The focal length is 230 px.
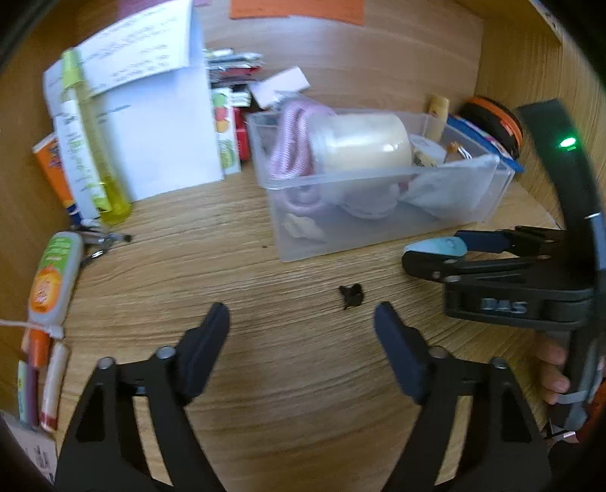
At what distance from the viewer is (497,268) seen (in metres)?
0.099

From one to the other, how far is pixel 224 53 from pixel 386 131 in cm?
24.4

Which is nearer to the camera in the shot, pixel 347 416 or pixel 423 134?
pixel 347 416

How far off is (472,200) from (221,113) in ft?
0.919

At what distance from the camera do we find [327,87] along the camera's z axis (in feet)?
1.048

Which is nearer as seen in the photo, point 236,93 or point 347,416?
point 347,416

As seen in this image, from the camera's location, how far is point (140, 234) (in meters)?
0.198

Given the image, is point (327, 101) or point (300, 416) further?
point (327, 101)

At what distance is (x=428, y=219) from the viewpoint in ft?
0.615

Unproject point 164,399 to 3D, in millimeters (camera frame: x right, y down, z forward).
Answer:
(-41, 46, 49)

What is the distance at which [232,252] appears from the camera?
0.605ft

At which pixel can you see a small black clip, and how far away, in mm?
(351, 296), 155 mm

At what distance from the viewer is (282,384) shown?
0.116m

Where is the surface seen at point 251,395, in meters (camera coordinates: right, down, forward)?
(-0.030, 0.085, 0.110)

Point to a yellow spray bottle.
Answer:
(86, 151)

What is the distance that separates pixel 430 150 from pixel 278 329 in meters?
0.233

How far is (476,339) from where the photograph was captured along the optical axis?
12.8 centimetres

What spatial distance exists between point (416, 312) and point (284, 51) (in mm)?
375

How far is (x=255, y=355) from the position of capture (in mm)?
128

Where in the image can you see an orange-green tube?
(53, 279)
